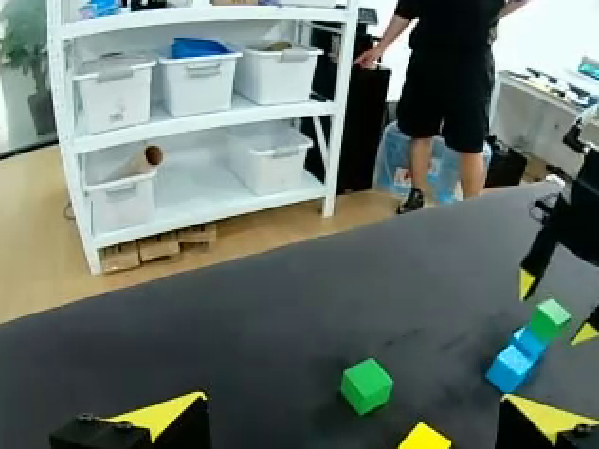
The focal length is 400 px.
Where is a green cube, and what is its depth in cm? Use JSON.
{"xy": [364, 383], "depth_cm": 30.4}
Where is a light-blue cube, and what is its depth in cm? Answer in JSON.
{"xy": [512, 364], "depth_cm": 33.5}
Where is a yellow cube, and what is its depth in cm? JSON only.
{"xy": [423, 446], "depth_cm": 26.3}
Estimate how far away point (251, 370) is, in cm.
32.9
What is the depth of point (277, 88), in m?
1.43
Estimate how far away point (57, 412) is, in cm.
24.7
